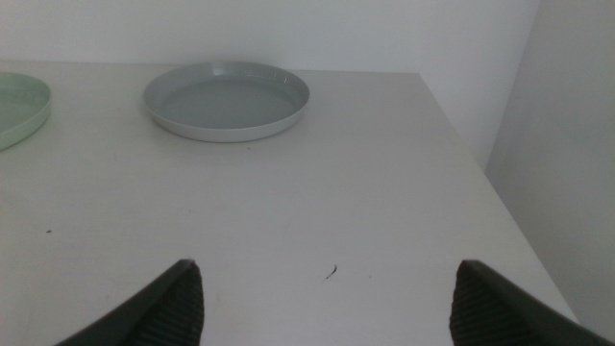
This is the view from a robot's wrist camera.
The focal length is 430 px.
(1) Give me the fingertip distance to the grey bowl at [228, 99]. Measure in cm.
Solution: 44.0 cm from the fingertips.
